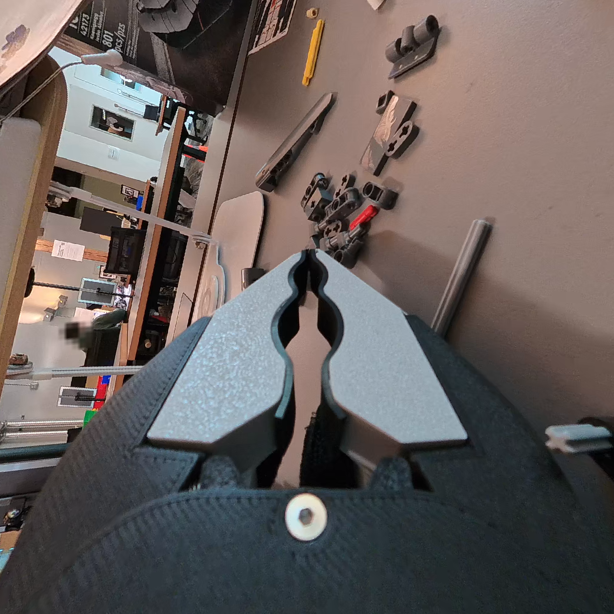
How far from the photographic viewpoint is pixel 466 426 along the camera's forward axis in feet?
0.221

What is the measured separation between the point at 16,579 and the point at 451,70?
0.173 metres

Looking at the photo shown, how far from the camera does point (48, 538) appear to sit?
0.053m

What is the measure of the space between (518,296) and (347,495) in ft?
0.228

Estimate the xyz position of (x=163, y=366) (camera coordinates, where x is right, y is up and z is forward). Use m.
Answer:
(-0.034, -0.014, 0.081)

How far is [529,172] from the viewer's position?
0.090 m

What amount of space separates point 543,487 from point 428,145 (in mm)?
114

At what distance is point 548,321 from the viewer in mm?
82

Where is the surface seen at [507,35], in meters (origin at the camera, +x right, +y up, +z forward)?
(0.064, 0.087, 0.100)

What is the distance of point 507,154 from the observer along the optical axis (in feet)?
0.314

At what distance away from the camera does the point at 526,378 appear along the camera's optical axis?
0.085 metres

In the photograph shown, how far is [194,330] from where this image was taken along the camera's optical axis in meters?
0.091

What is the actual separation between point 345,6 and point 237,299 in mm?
218

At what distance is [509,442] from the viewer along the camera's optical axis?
65 mm

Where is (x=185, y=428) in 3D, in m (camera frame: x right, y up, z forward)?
(-0.024, -0.024, 0.067)

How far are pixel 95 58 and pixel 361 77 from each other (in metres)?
0.186

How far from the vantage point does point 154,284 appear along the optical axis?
1.802m

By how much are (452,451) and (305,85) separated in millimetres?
257
